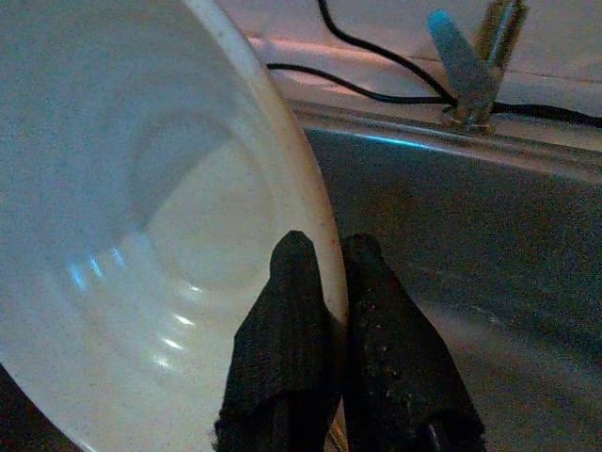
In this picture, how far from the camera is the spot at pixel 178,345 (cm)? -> 15.5 cm
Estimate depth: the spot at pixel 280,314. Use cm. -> 6.4 cm
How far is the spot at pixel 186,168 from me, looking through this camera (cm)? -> 13.2 cm
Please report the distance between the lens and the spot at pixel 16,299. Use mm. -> 152 mm
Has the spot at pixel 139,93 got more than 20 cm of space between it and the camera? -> No
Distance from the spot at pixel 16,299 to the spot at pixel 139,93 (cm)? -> 10.2 cm
